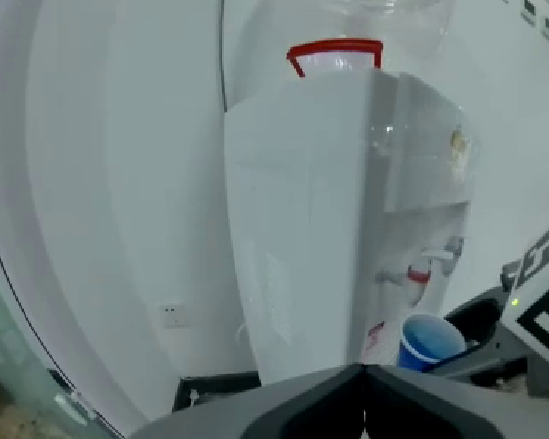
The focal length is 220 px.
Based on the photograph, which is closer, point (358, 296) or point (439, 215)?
point (358, 296)

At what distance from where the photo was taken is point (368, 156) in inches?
4.94

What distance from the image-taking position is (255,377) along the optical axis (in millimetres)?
638

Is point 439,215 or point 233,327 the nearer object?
point 439,215

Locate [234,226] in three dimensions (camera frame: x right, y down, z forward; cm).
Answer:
(-6.2, 1.0, 36.3)

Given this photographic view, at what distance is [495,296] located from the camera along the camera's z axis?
13.7 centimetres

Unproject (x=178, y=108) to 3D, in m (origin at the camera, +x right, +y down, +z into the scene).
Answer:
(-0.204, -0.227, 0.462)

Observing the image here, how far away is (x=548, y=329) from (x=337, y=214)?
160 mm

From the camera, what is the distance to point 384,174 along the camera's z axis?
13.7 centimetres

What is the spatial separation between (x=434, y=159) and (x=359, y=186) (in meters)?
0.100

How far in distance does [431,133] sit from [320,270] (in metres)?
0.152

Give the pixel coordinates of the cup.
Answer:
(431,342)

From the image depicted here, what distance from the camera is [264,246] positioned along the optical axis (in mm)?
276

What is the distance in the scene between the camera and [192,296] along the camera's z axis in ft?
1.910

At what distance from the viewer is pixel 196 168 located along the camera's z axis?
496mm

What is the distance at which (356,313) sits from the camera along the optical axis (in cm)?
15.9

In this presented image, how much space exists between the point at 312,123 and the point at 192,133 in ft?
1.268

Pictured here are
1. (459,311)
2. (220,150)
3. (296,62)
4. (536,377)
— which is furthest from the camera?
(220,150)
